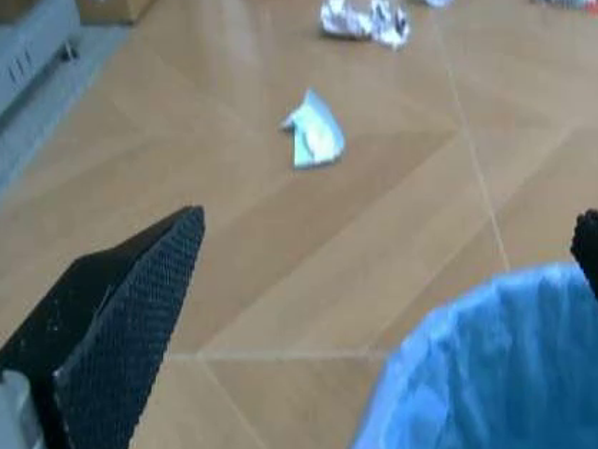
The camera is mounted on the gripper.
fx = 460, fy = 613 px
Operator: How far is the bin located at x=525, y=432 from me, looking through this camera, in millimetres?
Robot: 297 mm
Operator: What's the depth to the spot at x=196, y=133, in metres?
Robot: 0.862 m
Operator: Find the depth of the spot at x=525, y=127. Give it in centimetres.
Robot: 78.0 cm
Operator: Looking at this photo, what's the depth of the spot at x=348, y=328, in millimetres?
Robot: 551 mm
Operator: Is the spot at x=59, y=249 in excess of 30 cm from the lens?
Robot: yes
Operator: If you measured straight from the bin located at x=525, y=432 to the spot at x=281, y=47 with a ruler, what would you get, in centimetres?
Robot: 89.2 cm
